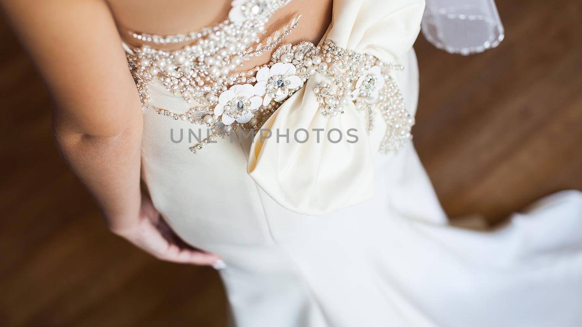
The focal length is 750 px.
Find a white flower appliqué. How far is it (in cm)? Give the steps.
Pixel: (276, 82)
Edges: (256, 93), (296, 71)
Size in the image = sqrt((296 - 256)**2 + (93 - 71)**2) = 46 px
Physical size ~ 5.0 cm
Distance = focal length * physical size / size in the image = 750 * 5.0 / 46 = 81.5 cm
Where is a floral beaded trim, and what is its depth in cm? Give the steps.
Pixel: (291, 77)
Edges: (156, 109), (396, 85)
Size in the image = sqrt((396 - 156)**2 + (109 - 85)**2) = 241 px
Physical size ~ 26.2 cm
Distance = focal length * physical size / size in the image = 750 * 26.2 / 241 = 81.5 cm
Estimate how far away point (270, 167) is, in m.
0.79
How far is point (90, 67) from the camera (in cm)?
67.3
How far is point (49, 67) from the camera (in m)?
0.66
